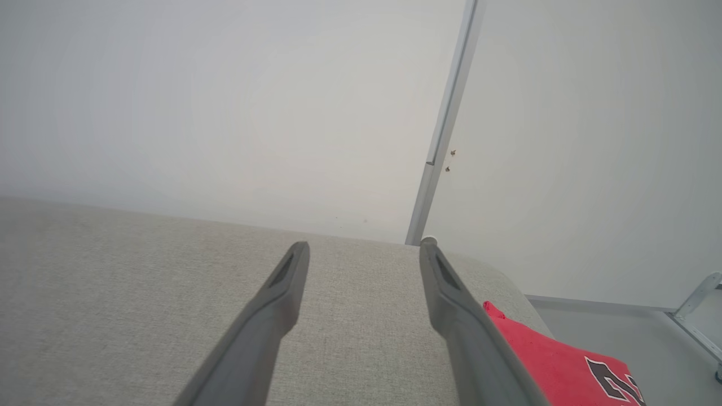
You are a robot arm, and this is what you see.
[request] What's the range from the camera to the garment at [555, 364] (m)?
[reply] 0.25 m from the camera.
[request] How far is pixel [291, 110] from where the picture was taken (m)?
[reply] 0.52 m.
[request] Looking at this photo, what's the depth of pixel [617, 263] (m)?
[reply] Roughly 0.78 m.
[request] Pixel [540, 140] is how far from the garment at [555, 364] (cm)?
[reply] approx 52 cm
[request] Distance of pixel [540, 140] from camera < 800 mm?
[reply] yep
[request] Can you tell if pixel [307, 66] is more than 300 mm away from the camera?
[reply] yep
